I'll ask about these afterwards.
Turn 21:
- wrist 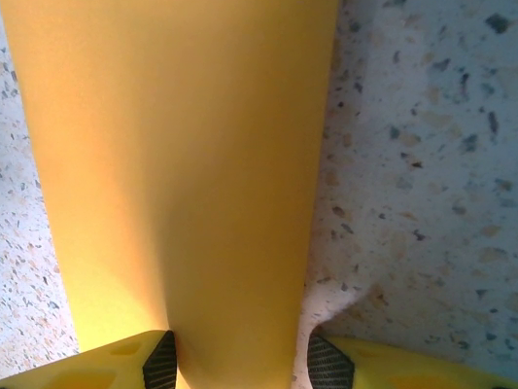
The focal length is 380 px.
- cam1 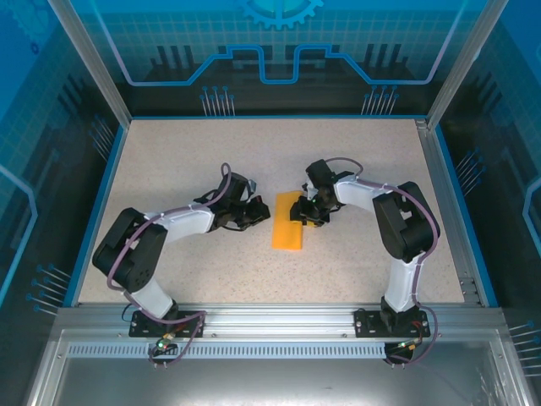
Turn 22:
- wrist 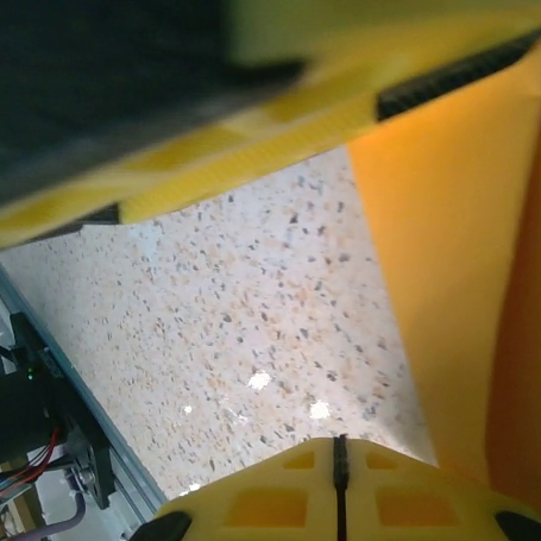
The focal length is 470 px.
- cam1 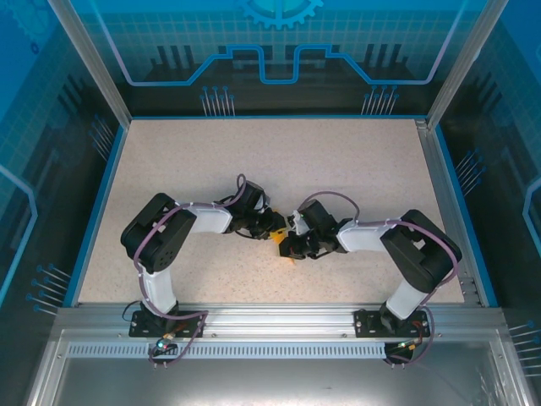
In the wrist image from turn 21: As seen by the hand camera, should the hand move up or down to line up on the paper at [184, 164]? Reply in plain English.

Go up to aim at the paper at [184, 164].

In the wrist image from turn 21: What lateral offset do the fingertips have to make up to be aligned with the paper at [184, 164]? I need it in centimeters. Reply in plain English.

Approximately 1.4 centimeters to the left.

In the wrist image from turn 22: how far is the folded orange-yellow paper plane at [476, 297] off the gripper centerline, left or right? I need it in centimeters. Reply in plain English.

Something like 2.2 centimeters to the right.

